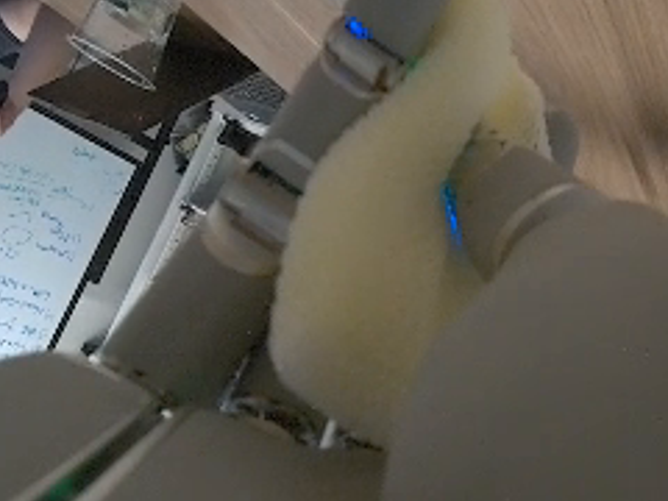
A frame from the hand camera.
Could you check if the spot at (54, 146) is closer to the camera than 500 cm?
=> yep
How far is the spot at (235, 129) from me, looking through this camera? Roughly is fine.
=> 259 cm, roughly.
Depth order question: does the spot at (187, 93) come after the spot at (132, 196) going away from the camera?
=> nope
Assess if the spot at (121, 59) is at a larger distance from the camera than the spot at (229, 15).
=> yep
